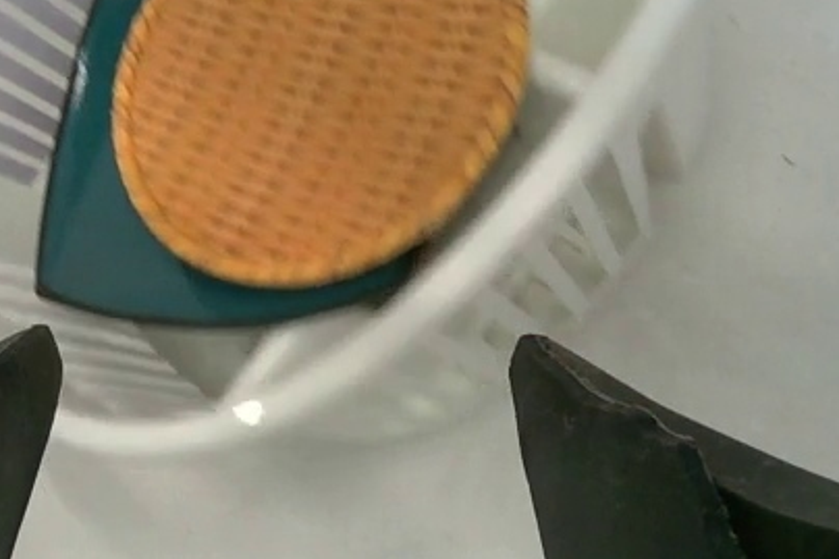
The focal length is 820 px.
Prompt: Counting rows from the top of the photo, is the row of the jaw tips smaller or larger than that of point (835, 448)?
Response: smaller

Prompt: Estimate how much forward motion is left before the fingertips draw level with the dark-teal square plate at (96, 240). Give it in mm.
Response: approx. 151 mm

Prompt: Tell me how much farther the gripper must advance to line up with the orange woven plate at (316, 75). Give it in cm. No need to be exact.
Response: approx. 19 cm

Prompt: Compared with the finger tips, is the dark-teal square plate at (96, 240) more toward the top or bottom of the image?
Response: top

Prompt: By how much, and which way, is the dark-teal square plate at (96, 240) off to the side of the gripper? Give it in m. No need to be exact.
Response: left: 0.09 m

